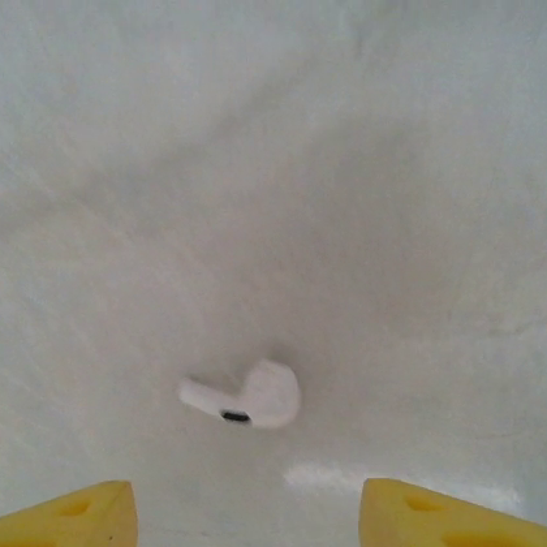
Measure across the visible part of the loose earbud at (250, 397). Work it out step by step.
Actual size ≈ 2.8 cm
Edges: (200, 410), (298, 386)
Size in pixels = √((298 − 200)² + (410 − 386)²) = 101 px
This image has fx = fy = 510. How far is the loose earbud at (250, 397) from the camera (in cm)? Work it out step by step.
Depth = focal length × actual size ÷ size in pixels = 510 × 2.8 ÷ 101 = 14.1 cm
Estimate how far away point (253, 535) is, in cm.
15.2
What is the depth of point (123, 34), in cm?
12.0
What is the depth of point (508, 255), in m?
0.115
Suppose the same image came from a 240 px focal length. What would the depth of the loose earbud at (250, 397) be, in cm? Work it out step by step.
Depth = focal length × actual size ÷ size in pixels = 240 × 2.8 ÷ 101 = 6.7 cm
